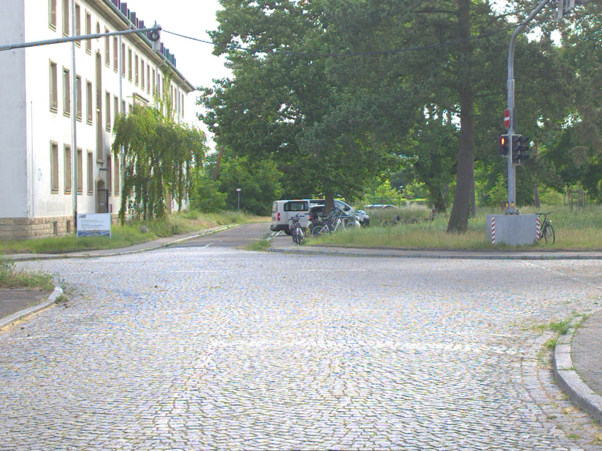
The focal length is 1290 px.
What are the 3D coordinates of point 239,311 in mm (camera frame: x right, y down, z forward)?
(-871, 1206, 18149)

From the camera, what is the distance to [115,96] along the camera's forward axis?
68.4 metres

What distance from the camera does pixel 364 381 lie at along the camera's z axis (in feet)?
36.5

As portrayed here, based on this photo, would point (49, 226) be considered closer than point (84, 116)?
Yes

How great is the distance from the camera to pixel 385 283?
80.2ft

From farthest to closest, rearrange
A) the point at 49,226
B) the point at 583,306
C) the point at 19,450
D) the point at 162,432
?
the point at 49,226
the point at 583,306
the point at 162,432
the point at 19,450

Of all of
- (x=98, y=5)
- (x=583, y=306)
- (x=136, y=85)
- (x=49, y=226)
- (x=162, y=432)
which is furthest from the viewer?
(x=136, y=85)

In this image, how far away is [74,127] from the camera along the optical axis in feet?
188

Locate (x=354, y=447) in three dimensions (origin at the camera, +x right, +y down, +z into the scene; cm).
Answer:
(34, 140, 817)

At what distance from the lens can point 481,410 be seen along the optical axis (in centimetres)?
980

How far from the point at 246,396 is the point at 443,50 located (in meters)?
34.3

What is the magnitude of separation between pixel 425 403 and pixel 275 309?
8.47 m

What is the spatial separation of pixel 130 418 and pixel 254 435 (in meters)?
1.18

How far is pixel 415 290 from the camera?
22.1 metres

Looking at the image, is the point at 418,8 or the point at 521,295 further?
the point at 418,8

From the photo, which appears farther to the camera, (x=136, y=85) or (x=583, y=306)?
(x=136, y=85)

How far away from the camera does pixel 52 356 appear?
13.4 meters

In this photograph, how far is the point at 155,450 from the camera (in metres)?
8.06

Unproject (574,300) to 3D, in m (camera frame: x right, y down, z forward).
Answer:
(4.26, 1.17, 20.06)

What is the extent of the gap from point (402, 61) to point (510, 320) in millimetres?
26457

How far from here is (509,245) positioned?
38.4 metres

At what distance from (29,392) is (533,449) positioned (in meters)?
4.59

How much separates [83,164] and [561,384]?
49.5m
